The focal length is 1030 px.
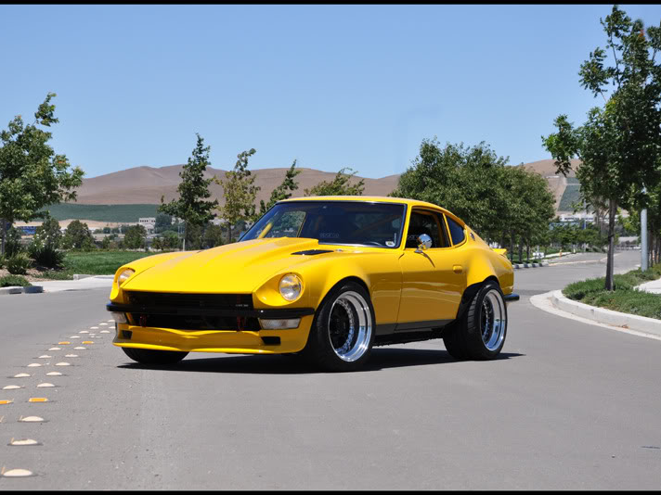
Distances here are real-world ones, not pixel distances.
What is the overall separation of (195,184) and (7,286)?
20570 millimetres

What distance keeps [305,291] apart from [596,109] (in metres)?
16.6

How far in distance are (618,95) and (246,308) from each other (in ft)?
53.8

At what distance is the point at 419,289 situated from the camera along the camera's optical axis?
9.79m

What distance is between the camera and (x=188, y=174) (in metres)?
50.2

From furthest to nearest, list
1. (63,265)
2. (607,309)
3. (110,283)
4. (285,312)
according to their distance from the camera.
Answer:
(63,265), (110,283), (607,309), (285,312)

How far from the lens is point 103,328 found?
15.3 metres

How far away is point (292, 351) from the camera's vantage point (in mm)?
8657

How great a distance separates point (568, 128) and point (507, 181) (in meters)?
48.4

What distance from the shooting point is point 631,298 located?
18.6 metres

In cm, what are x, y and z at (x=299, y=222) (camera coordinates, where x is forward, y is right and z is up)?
(1026, -31, 24)

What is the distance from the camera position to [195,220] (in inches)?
1967

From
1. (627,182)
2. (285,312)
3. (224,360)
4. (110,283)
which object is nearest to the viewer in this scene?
(285,312)

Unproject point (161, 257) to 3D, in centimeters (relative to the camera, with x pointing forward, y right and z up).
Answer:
(970, -159, -9)

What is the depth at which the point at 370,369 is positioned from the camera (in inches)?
374

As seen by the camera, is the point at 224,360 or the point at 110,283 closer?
the point at 224,360

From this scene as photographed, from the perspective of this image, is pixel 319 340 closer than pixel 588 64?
Yes

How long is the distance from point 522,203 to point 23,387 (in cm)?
6758

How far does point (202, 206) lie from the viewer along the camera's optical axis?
5058 cm

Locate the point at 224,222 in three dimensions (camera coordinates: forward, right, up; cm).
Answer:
(5486, -565, 136)

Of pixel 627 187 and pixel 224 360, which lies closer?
pixel 224 360

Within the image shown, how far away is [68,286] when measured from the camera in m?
33.2

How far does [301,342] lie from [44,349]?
4.40 meters
